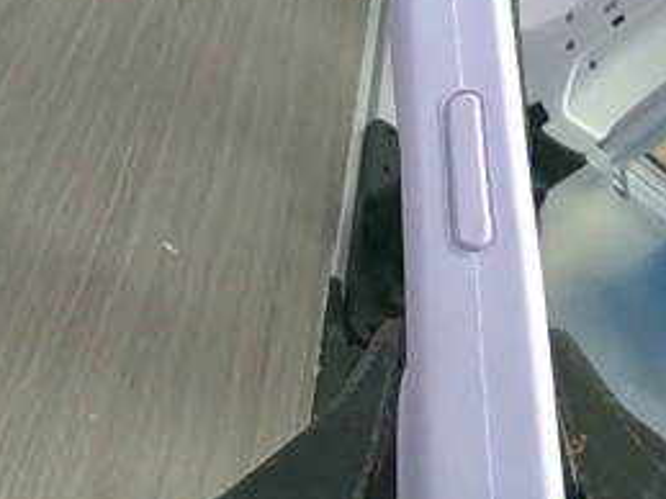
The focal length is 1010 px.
What distance separates the spot at (142, 9) from the camera? No need to be exact.
approximately 63 cm
What distance separates the spot at (65, 297) from the camera? No need to be exact.
approximately 48 cm
What distance separates the spot at (114, 320) from the camera? No need to be exact.
approximately 49 cm
What distance separates the spot at (101, 371) from the camera? No need to be exact.
approximately 47 cm
What distance separates the spot at (549, 273) from the camera? No need to be exact.
approximately 76 cm
